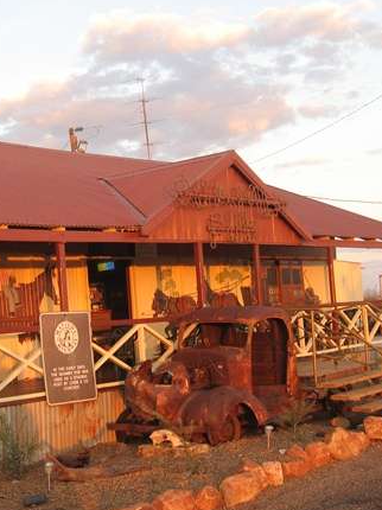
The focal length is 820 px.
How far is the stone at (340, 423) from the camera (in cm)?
1222.7
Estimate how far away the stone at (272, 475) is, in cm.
893.0
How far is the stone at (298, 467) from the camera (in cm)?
939.8
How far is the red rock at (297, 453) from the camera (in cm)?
969.1
